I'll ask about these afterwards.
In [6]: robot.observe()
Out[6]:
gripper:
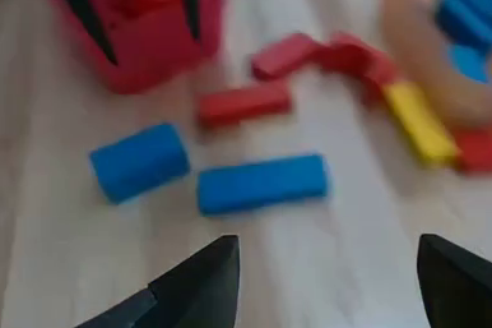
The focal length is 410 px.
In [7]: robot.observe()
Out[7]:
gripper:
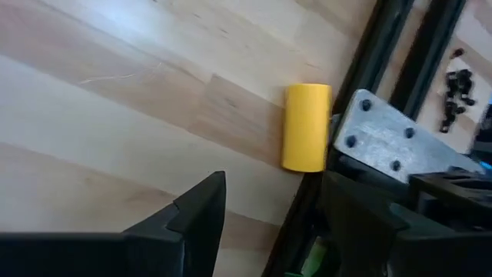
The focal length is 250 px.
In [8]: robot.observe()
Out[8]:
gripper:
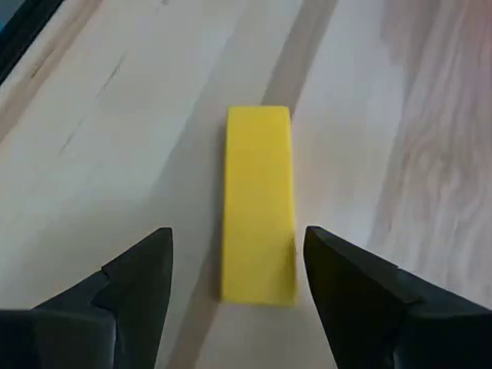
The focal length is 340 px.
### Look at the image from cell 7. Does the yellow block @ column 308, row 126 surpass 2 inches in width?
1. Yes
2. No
2

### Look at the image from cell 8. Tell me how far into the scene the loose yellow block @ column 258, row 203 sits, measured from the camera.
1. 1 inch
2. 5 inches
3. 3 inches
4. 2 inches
2

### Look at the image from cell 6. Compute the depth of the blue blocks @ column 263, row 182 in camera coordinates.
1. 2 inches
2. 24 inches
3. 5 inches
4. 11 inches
4

